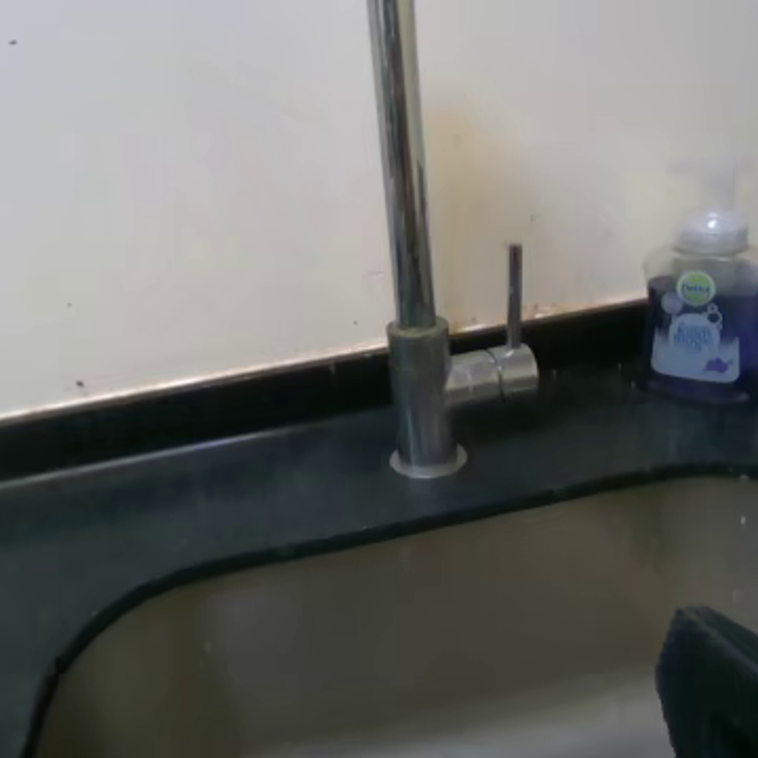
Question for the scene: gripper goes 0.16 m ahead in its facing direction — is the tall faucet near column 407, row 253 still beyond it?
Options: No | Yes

Yes

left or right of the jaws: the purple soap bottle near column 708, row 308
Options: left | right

right

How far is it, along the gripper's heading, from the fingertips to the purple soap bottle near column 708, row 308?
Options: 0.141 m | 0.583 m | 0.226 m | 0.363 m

0.363 m

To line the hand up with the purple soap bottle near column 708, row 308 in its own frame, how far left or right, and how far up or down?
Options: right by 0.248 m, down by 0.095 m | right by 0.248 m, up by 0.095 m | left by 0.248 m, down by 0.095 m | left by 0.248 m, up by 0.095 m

right by 0.248 m, down by 0.095 m

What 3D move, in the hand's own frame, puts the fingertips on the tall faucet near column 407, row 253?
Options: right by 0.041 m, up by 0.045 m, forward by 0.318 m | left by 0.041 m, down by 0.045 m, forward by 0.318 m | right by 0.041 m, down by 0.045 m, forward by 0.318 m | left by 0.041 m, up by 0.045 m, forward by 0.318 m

right by 0.041 m, down by 0.045 m, forward by 0.318 m

